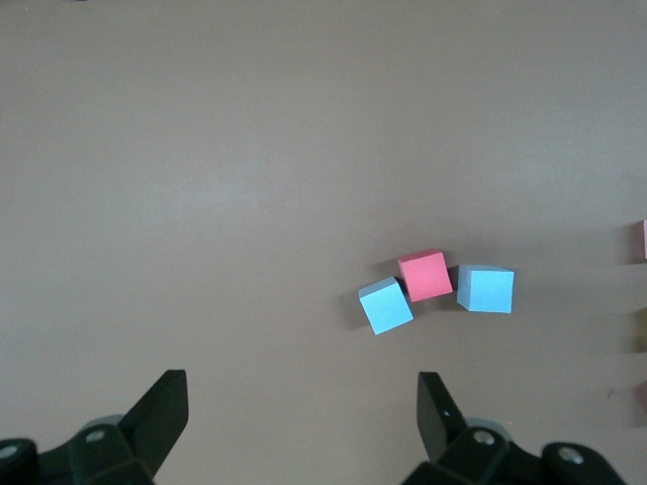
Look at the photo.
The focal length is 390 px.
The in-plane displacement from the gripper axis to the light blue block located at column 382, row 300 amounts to 90 mm right and 50 mm down.
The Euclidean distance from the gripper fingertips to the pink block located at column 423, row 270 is 422 mm.
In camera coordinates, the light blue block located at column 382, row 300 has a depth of 566 mm.
